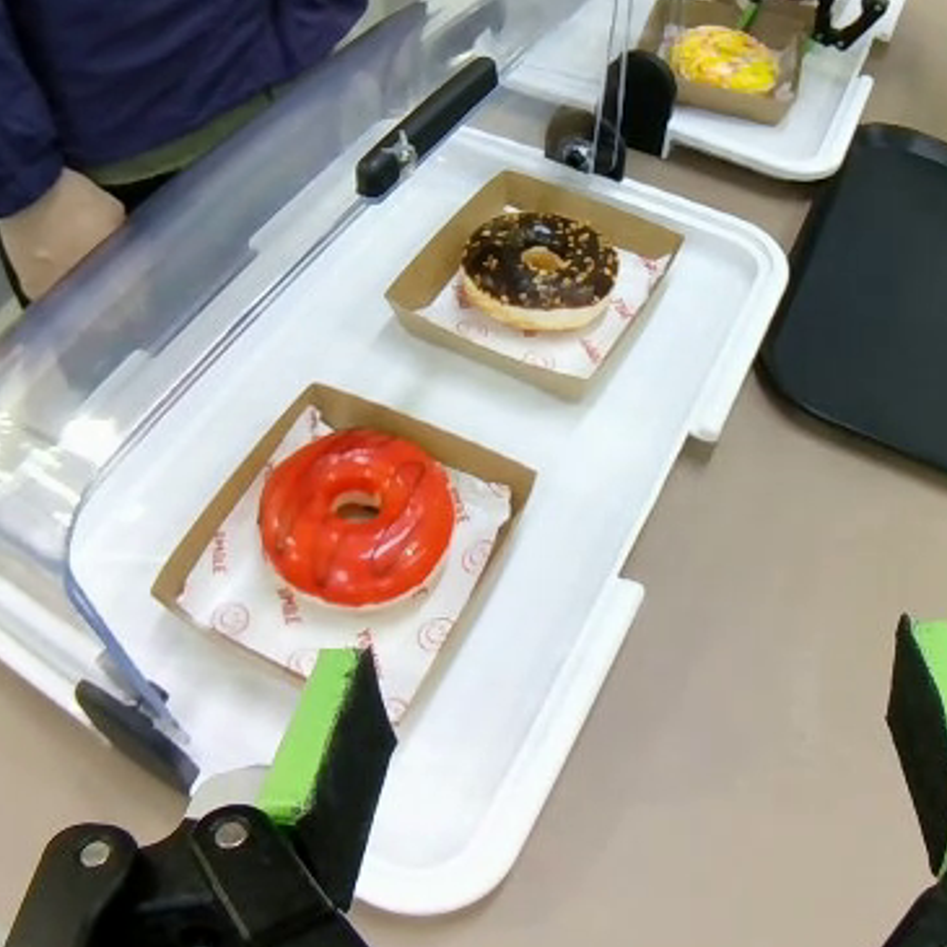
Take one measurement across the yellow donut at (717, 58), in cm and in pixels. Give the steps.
Real size ≈ 9.0 cm
Edge pixels: (675, 45), (780, 72)
Size in the image = √((780 − 675)² + (72 − 45)²) = 108 px
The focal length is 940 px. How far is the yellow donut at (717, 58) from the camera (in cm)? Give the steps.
Distance = focal length × real size / size in the image = 940 × 9.0 / 108 = 78.3 cm
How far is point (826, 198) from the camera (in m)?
0.657
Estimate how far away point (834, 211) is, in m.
0.664
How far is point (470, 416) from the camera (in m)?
0.505
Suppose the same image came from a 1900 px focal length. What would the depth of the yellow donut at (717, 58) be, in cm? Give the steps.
Distance = focal length × real size / size in the image = 1900 × 9.0 / 108 = 158.3 cm
